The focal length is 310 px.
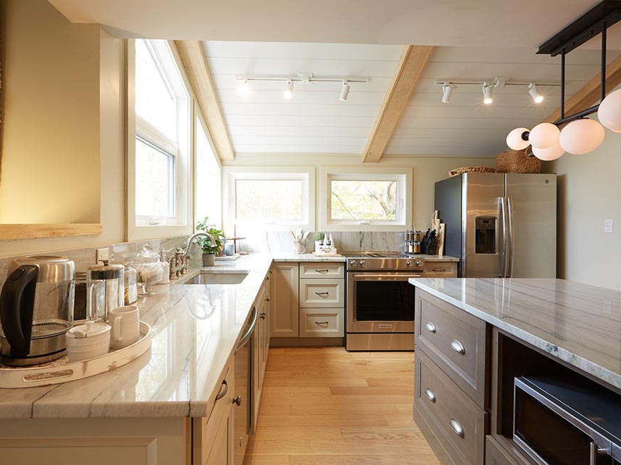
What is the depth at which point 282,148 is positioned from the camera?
3.53 m

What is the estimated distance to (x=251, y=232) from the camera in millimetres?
3658

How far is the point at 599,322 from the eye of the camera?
1.11 m

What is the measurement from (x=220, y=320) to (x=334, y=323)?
2.18m

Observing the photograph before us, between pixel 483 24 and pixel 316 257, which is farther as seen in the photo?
pixel 316 257

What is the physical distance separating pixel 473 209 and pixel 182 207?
8.85 feet

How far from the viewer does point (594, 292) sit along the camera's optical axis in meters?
1.62

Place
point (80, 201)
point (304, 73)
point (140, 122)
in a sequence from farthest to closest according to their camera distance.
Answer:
point (304, 73), point (140, 122), point (80, 201)

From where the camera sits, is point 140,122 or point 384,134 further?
point 384,134

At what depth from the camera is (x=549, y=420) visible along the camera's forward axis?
1.03m

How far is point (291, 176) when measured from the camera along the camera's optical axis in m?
3.70

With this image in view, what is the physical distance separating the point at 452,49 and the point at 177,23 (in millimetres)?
1913

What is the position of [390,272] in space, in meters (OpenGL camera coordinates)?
(0.77, -0.39, -3.10)

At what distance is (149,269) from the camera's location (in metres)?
1.60

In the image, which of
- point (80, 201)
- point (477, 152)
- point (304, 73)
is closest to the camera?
point (80, 201)

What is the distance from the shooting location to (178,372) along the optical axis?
0.73 m

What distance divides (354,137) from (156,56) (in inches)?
79.6

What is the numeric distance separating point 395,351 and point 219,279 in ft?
6.14

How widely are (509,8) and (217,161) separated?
281 cm

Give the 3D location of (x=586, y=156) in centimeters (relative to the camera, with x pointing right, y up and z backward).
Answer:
(254, 70, -302)

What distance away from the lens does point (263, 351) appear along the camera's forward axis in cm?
220

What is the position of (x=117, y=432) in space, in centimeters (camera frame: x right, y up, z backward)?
(-40, -42, -62)

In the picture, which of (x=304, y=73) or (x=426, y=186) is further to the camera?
(x=426, y=186)
